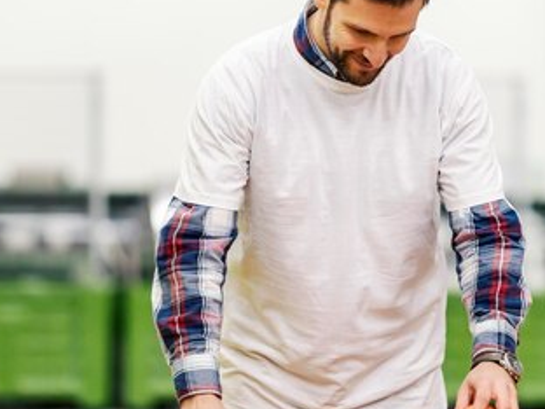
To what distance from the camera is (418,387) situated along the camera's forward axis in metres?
3.01

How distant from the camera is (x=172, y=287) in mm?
2755

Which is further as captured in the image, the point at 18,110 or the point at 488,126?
the point at 18,110

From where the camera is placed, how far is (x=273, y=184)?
2.90 m

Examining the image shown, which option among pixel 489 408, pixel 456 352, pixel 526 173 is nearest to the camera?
pixel 489 408

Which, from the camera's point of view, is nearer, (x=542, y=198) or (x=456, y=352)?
(x=456, y=352)

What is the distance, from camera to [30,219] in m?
11.0

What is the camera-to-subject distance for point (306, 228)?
2895mm

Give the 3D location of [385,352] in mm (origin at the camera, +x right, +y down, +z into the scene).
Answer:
(236, 309, 2972)

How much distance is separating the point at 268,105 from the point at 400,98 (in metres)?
0.28

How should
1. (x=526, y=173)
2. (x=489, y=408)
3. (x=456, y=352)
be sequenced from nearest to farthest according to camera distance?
(x=489, y=408) → (x=456, y=352) → (x=526, y=173)

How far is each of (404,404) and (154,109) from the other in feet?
31.4

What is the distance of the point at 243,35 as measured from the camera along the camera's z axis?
1237cm

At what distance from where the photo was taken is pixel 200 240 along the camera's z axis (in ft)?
9.15

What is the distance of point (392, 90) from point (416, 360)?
57 centimetres

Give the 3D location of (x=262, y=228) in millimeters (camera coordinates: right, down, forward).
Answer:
(-20, 48, 2929)

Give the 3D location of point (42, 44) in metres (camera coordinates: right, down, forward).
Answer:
(-1.96, -1.37, 12.32)

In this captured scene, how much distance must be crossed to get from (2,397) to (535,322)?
371 cm

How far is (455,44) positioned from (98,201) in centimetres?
343

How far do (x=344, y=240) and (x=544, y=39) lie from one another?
9.69 m

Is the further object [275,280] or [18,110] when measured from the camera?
[18,110]

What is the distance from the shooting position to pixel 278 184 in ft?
9.50

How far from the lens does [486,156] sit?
2935mm
